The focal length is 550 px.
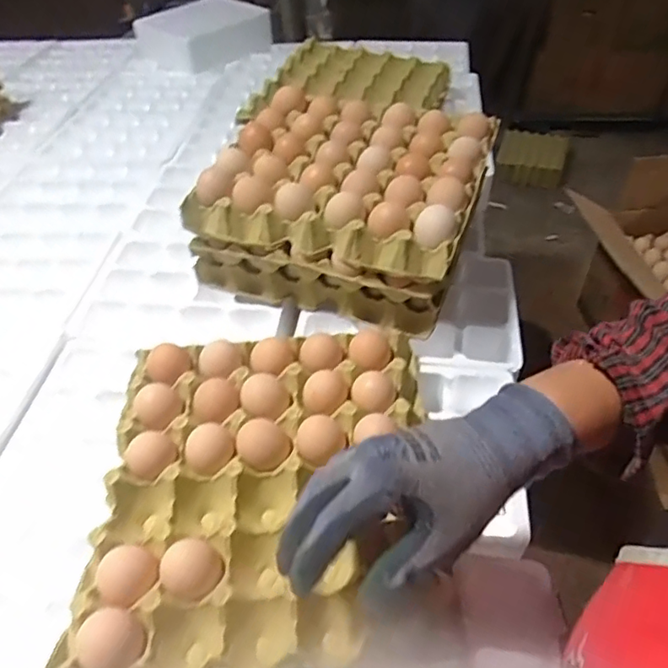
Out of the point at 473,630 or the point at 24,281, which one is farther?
the point at 24,281

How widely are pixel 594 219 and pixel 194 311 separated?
1.02 meters

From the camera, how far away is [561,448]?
0.32 meters

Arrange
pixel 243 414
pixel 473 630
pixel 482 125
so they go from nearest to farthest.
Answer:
pixel 473 630
pixel 243 414
pixel 482 125

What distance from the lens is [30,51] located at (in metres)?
1.42

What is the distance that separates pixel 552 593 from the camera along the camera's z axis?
0.42 m

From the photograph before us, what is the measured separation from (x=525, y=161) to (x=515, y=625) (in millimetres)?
2623

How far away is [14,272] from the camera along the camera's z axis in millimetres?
726

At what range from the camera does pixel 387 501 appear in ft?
0.98

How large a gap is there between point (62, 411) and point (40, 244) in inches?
12.66

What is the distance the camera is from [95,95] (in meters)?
1.16

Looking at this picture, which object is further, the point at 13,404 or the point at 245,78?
the point at 245,78

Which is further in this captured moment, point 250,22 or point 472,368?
point 250,22

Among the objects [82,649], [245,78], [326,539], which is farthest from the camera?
[245,78]

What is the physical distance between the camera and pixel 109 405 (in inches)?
22.34

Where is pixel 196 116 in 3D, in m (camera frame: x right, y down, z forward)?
(-0.264, -0.416, 1.046)

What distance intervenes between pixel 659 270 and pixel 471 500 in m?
1.20

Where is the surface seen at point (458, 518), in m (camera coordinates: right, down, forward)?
(0.069, 0.102, 0.301)

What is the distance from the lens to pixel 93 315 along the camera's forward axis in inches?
26.06

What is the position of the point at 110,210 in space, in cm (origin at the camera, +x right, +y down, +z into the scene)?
(-33.5, -18.5, 81.7)

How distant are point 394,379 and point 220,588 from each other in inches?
9.07

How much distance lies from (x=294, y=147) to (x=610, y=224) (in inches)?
38.17

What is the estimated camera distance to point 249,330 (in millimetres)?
641
